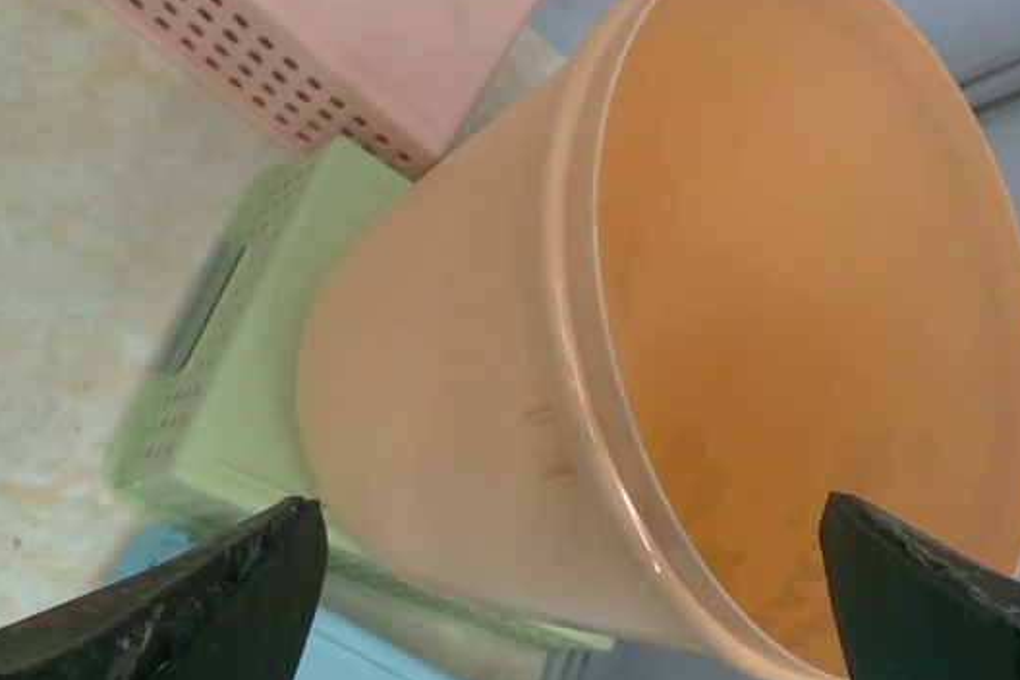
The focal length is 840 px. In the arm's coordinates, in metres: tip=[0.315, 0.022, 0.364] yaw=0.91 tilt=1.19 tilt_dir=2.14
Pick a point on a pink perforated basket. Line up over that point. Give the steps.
Pink perforated basket: pixel (339, 18)
Spot straight below the gripper: (129, 533)
Gap right in the image ≈ 0.053 m
Gap up in the image ≈ 0.264 m
Image right, in the arm's axes = (cos(yaw), sin(yaw)) = (cos(0.91), sin(0.91)) = (0.614, 0.790)
Image up, in the arm's axes = (-sin(yaw), cos(yaw)) = (-0.790, 0.614)
Move = gap right × image right + gap up × image up = 0.053 × (0.614, 0.790) + 0.264 × (-0.790, 0.614) = (-0.176, 0.204) m
New position = tip + move = (0.315, 0.022) + (-0.176, 0.204) = (0.139, 0.226) m
Length of the move = √((-0.176)² + 0.204²) = 0.269 m
Lined up before moving (within 0.02 m)? 0.269 ≥ 0.02, so no
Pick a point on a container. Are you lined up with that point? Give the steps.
Container: pixel (675, 321)
Spot straight below the gripper: (129, 533)
Gap right in the image ≈ 0.211 m
Gap up in the image ≈ 0.111 m
Image right, in the arm's axes = (cos(yaw), sin(yaw)) = (cos(0.91), sin(0.91)) = (0.614, 0.790)
Image up, in the arm's axes = (-sin(yaw), cos(yaw)) = (-0.790, 0.614)
Move = gap right × image right + gap up × image up = 0.211 × (0.614, 0.790) + 0.111 × (-0.790, 0.614) = (0.042, 0.235) m
New position = tip + move = (0.315, 0.022) + (0.042, 0.235) = (0.357, 0.257) m
Length of the move = √(0.042² + 0.235²) = 0.239 m
Lined up (within 0.02 m)? 0.239 ≥ 0.02, so no
